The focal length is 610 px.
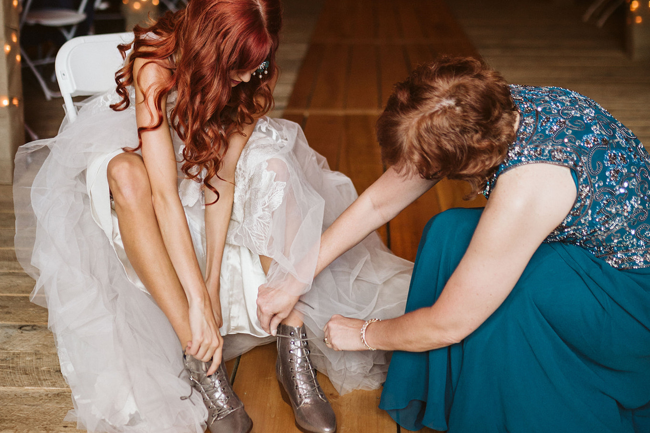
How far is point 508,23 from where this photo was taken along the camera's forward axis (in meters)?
6.15

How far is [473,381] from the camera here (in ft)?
4.21

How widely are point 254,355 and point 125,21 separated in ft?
13.8

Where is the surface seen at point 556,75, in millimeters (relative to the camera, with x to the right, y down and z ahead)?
(1667, -1016, 4352)

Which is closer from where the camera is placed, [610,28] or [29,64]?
[29,64]

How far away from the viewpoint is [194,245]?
164 centimetres

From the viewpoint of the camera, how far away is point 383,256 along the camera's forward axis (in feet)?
6.15

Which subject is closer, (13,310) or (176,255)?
(176,255)

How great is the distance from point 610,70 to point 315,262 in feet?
12.7

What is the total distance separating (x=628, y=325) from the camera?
48.4 inches

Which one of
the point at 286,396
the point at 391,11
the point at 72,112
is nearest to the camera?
the point at 286,396

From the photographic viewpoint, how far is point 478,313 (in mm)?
1198

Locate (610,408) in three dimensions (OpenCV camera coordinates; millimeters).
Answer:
(605, 407, 1272)

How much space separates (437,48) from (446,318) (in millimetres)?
4308

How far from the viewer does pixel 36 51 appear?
471 centimetres

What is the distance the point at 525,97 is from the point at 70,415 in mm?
1257

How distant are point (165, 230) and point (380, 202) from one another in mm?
514

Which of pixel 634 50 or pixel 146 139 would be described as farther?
pixel 634 50

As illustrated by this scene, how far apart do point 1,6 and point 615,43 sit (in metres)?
4.75

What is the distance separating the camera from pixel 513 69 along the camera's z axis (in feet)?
14.8

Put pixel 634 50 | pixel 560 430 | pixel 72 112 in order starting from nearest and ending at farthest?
pixel 560 430 → pixel 72 112 → pixel 634 50

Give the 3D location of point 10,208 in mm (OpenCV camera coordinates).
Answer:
(-1296, -32, 2519)

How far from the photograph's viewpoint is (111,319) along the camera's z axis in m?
1.46
